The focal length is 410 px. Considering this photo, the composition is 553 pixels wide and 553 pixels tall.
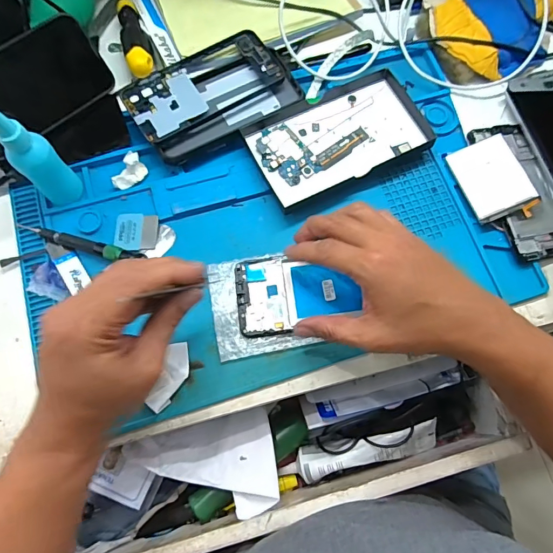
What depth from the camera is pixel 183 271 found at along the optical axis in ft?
0.971

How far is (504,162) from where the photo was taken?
0.415 meters

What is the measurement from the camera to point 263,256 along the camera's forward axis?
403 millimetres

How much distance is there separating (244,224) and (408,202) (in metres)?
0.172

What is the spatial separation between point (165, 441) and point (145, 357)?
15.9 cm

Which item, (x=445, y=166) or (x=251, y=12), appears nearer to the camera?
(x=445, y=166)

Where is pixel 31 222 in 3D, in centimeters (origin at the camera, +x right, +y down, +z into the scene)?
(-23.9, -5.1, 42.8)

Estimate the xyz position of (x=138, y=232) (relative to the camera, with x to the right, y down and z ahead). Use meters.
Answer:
(-0.134, -0.042, 0.421)

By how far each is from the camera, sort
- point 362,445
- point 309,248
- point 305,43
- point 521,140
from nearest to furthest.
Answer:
1. point 309,248
2. point 362,445
3. point 521,140
4. point 305,43

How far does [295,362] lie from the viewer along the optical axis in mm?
379

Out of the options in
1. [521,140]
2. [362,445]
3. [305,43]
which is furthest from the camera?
[305,43]

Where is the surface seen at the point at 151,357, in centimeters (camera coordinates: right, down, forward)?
(-8.6, 5.7, 29.1)

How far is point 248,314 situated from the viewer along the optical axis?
383 millimetres

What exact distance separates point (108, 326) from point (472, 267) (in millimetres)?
331

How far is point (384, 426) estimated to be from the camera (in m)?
0.424

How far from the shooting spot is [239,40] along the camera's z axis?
46.8cm

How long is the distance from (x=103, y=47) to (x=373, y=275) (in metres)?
0.428

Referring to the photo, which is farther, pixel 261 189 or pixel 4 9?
pixel 4 9

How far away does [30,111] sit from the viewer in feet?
1.532

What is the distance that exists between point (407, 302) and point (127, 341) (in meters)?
0.200

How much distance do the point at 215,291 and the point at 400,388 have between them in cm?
21.1

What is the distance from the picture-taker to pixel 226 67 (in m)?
0.469

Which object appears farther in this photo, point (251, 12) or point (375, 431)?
point (251, 12)
